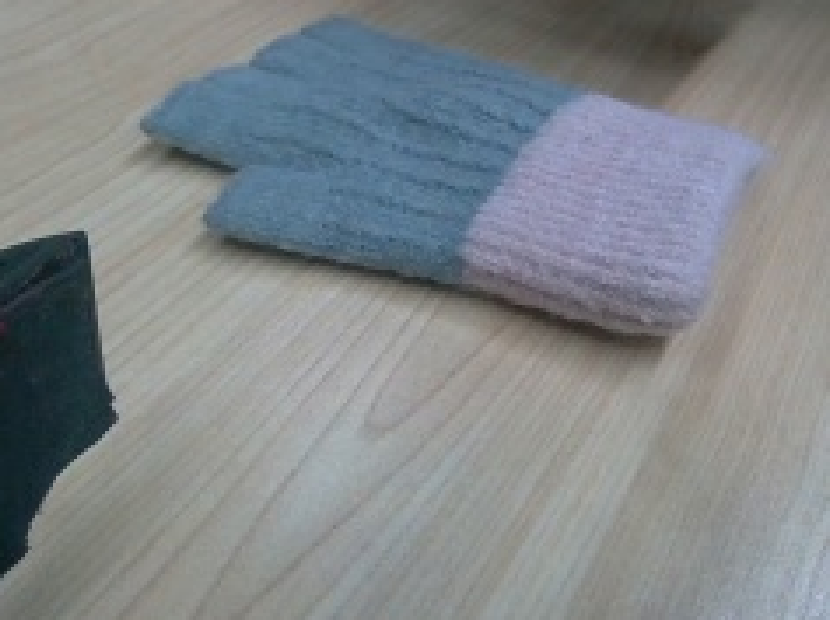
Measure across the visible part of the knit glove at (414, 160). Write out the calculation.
Actual size ≈ 15.1 cm
Endpoints: (167, 99), (718, 236)
Size in the image = √((718 - 167)² + (236 - 99)²) = 568 px
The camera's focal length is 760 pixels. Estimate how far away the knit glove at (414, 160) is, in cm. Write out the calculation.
Distance from the camera = focal length · actual size / size in the image = 760 · 15.1 / 568 = 20.2 cm
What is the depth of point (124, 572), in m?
0.128
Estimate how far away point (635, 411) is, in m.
0.154
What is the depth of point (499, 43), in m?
0.276
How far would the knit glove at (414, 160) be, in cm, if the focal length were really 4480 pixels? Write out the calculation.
Distance from the camera = focal length · actual size / size in the image = 4480 · 15.1 / 568 = 119.1 cm
